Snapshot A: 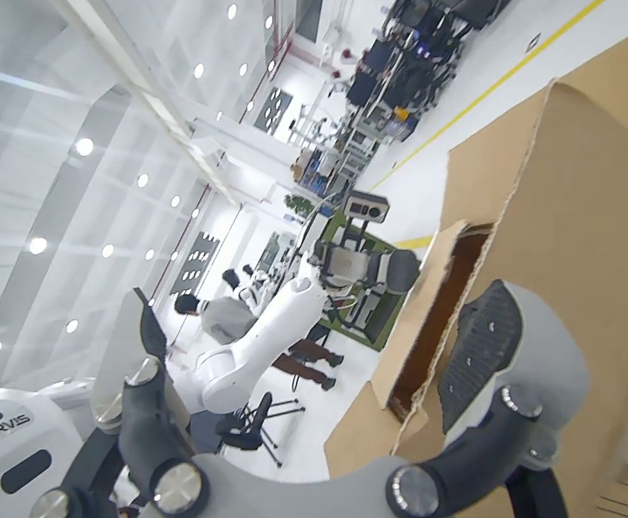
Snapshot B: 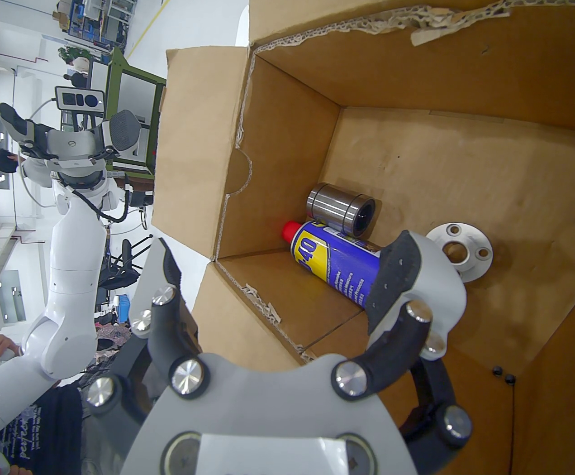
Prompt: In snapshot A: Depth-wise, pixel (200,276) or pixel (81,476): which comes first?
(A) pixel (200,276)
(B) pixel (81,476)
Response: B

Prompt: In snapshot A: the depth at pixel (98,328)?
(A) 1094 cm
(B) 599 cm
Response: B

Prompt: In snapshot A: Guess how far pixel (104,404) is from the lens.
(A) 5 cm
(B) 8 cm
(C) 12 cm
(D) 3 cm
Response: B

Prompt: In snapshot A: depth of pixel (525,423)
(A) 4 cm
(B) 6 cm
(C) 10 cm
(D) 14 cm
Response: B

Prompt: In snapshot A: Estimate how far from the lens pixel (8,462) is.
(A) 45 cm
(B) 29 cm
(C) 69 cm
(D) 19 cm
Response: B

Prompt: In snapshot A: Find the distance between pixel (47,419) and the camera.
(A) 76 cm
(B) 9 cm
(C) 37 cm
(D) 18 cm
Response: C

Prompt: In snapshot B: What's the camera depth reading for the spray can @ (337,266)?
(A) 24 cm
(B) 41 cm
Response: A

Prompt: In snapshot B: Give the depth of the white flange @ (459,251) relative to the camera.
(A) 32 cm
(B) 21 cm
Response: B

